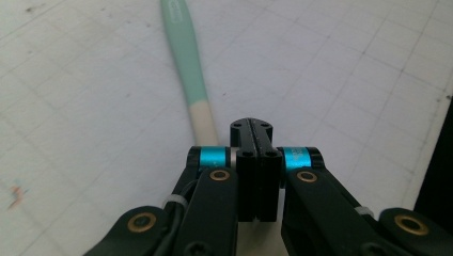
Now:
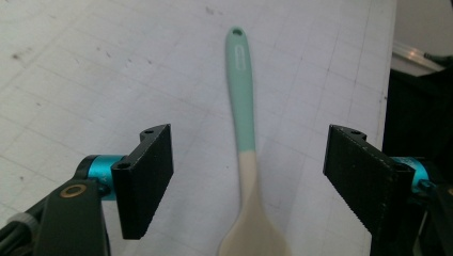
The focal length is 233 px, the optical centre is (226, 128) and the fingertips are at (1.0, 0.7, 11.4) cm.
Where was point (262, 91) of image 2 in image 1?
[265, 67]
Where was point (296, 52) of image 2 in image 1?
[323, 30]
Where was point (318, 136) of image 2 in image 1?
[329, 129]
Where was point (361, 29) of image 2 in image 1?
[426, 10]
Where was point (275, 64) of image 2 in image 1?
[291, 40]
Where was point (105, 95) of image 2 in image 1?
[92, 51]
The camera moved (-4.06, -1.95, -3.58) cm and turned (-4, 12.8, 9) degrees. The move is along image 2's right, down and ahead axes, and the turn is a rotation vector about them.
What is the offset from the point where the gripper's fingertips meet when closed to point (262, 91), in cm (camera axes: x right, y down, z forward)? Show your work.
In image 1: (265, 67)
Lens distortion: small
Corrected for the turn = (265, 67) rotated by (4, -12.8, -9) degrees = (202, 48)
Shift in x = 202 - 262 = -60 px
Pixels from centre = 202 - 226 = -24 px
Depth = (focal length * move right - pixels from centre * move ahead) / shift = (233 * (-4.06) - (-24) * (-3.58)) / (-60) = (-945.98 - 85.92) / (-60) = -1031.9 / (-60) = 17.2 cm
Right of the camera = (x - centre x) * depth / focal length = (262 - 226) * 17.2 / 233 = 2.7 cm
Down from the camera = (y - centre y) * depth / focal length = (91 - 128) * 17.2 / 233 = -2.7 cm
From the fingertips = (right, down, depth) - fingertips = (2.7, -2.7, 17.2) - (1.0, 0.7, 11.4) = (1.7, -3.4, 5.8) cm
Between the fingers? no
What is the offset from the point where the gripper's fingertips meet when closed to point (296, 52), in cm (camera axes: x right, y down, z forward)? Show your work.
In image 1: (323, 30)
Lens distortion: small
Corrected for the turn = (323, 30) rotated by (4, -12.8, -9) degrees = (252, 7)
Shift in y = 7 - 52 = -45 px
Pixels from centre = 7 - 128 = -121 px
Depth = (focal length * move down - pixels from centre * move ahead) / shift = (233 * (-1.95) - (-121) * (-3.58)) / (-45) = (-454.35 - 433.18) / (-45) = -887.53 / (-45) = 19.7 cm
Right of the camera = (x - centre x) * depth / focal length = (296 - 226) * 19.7 / 233 = 5.9 cm
Down from the camera = (y - centre y) * depth / focal length = (52 - 128) * 19.7 / 233 = -6.4 cm
From the fingertips = (right, down, depth) - fingertips = (5.9, -6.4, 19.7) - (1.0, 0.7, 11.4) = (4.9, -7.1, 8.3) cm
Between the fingers? no
